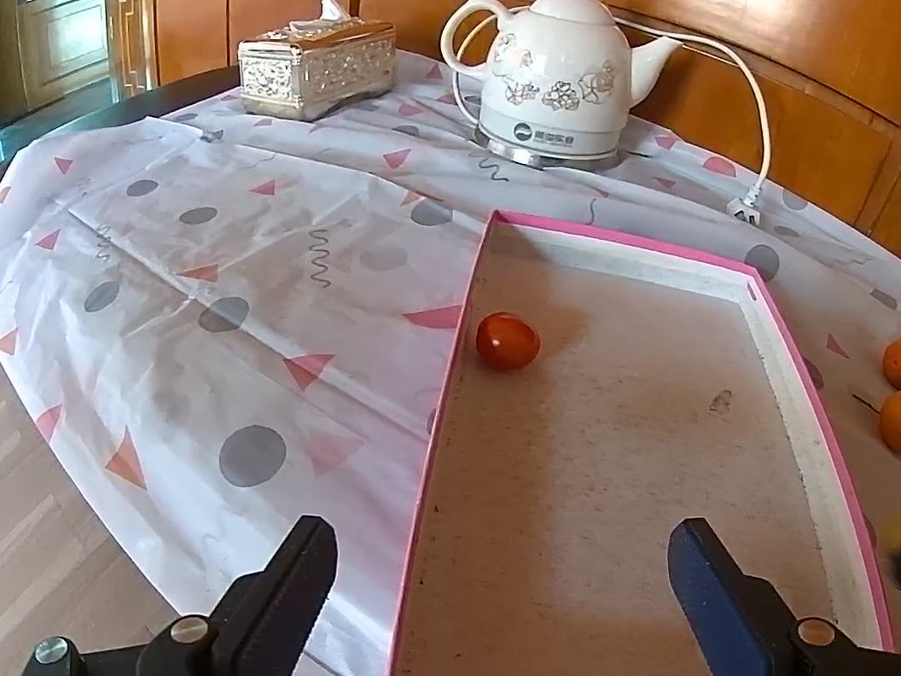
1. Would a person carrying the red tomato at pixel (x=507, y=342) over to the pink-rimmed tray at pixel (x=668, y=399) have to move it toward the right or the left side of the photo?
Right
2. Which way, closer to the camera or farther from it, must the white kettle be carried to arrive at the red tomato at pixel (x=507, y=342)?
Closer
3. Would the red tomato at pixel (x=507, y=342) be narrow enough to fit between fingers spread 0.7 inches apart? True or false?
False
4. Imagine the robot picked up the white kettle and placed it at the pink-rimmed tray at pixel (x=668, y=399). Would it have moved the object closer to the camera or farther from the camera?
Closer
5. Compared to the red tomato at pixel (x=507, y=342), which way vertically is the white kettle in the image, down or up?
Up
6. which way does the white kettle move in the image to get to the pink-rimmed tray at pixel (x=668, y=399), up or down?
Down
